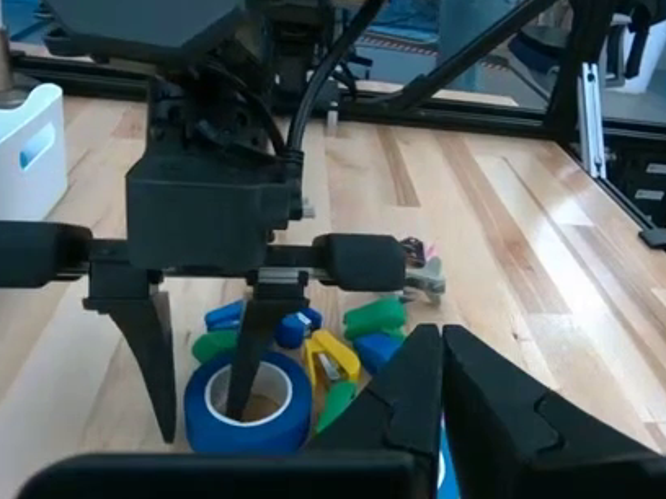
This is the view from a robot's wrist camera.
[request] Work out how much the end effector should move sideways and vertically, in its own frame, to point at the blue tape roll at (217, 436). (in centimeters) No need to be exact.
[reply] left 9 centimeters, down 10 centimeters
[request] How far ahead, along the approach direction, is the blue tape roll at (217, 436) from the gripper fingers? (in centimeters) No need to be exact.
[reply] about 10 centimeters
